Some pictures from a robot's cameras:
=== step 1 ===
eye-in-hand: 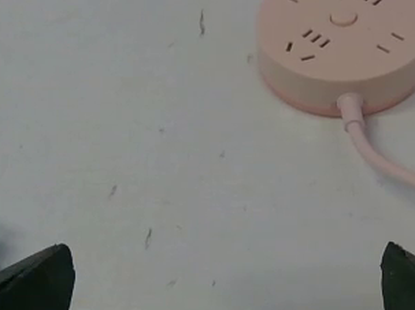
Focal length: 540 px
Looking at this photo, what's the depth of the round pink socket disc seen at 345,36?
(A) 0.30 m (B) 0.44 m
(A)
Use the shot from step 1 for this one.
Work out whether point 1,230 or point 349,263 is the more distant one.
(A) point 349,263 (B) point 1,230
(B)
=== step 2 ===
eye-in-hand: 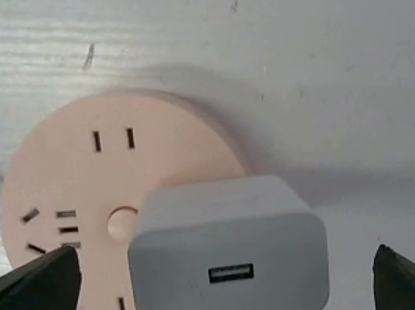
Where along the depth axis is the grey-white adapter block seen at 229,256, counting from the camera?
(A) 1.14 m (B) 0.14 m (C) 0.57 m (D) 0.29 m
(B)
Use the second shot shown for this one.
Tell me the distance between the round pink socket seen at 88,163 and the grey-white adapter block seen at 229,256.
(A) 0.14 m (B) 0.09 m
(B)
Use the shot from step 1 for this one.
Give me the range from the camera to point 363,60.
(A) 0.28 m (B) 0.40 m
(A)
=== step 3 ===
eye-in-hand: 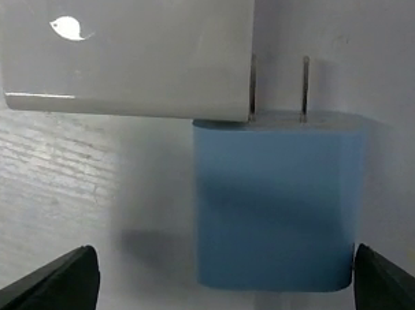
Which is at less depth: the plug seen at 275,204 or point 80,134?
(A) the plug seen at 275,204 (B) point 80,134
(A)
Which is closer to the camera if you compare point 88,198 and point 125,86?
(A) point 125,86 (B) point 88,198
(A)
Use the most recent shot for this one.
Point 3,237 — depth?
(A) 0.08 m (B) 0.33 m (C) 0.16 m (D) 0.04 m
(C)
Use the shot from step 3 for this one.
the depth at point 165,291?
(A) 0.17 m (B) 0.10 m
(A)
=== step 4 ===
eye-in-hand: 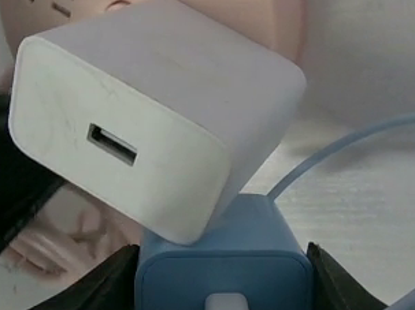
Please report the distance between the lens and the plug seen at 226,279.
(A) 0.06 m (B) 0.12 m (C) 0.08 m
(B)
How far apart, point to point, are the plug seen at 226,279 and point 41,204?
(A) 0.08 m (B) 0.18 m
(A)
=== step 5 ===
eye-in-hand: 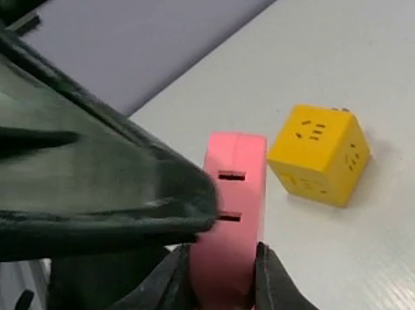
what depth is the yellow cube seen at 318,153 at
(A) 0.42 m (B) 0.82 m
(A)
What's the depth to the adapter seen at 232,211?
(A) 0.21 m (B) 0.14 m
(B)
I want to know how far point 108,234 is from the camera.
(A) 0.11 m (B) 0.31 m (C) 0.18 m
(A)
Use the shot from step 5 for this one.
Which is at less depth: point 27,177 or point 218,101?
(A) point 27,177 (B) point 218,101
(A)
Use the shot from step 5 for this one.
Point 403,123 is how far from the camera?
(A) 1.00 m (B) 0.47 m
(B)
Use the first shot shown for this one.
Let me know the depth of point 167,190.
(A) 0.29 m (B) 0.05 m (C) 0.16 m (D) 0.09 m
(A)
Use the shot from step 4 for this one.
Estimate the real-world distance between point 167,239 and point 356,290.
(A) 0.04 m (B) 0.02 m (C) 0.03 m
(A)
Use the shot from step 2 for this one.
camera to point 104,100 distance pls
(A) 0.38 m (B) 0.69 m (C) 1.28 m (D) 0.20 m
(D)
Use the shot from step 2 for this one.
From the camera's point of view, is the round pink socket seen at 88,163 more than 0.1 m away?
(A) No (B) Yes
(B)
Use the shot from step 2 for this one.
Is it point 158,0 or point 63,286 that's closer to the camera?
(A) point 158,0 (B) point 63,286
(B)
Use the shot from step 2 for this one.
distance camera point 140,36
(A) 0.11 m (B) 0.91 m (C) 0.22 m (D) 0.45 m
(C)
